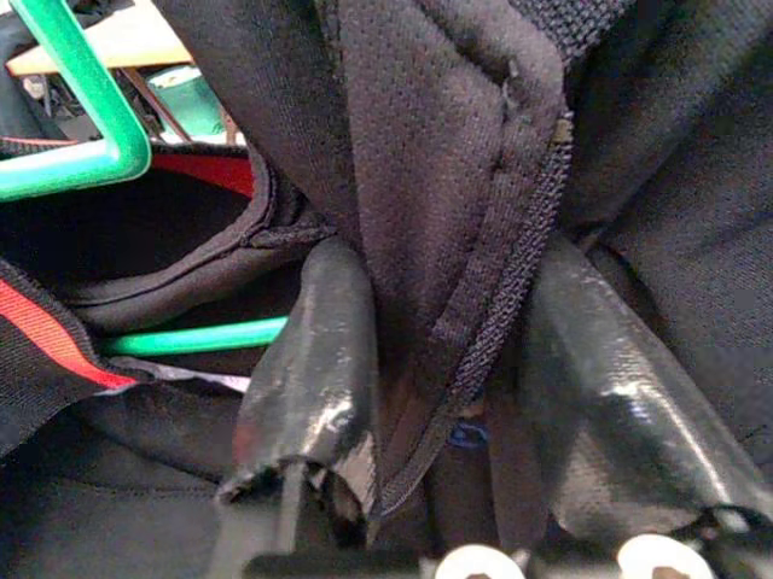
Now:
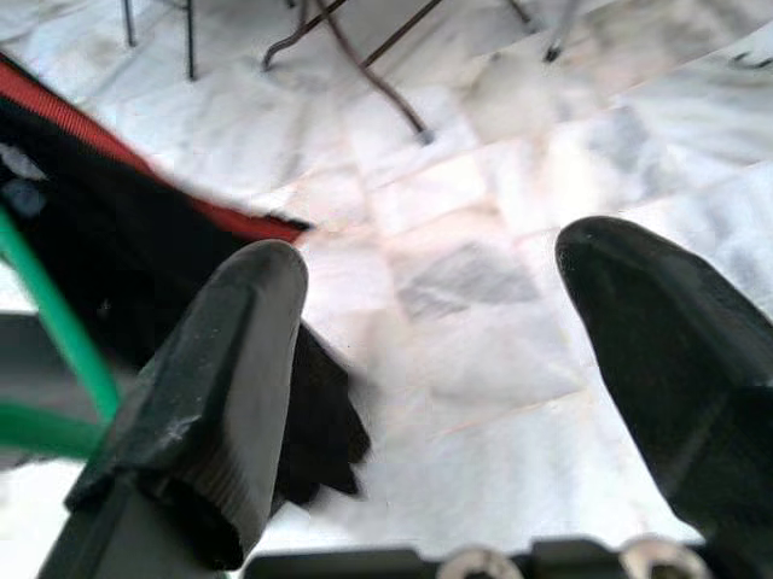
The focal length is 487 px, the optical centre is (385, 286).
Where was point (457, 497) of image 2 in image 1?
out of view
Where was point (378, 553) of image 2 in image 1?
on the gripper
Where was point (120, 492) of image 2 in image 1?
on the gripper
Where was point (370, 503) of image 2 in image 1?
out of view
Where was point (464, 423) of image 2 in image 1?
out of view
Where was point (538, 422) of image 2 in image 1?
out of view
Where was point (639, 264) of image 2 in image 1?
on the gripper
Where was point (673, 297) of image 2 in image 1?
on the gripper
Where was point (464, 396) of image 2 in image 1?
out of view
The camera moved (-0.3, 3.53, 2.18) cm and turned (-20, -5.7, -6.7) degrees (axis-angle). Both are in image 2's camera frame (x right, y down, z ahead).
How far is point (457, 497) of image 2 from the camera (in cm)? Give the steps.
Same point in image 1: out of view, so can't triangulate
Depth ≈ 72.1 cm
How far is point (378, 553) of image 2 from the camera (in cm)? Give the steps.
Same point in image 1: it moves with the camera, so can't triangulate
Depth ≈ 5.8 cm
